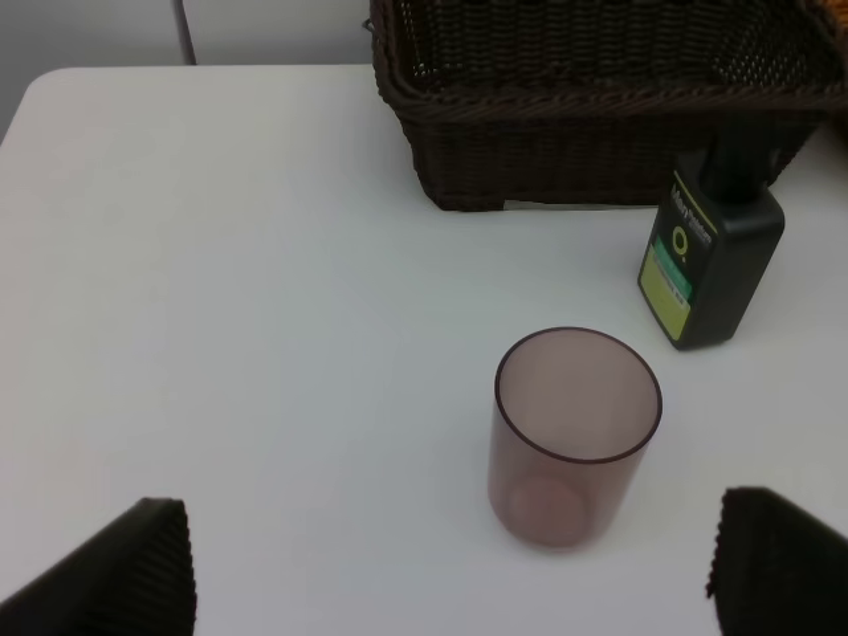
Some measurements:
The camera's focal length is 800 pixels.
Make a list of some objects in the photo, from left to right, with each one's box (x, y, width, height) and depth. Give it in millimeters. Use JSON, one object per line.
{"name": "dark brown wicker basket", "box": [371, 0, 477, 211], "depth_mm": 448}
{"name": "translucent pink cup", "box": [489, 327, 173, 222], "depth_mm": 385}
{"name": "black bottle", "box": [639, 118, 145, 232], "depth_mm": 392}

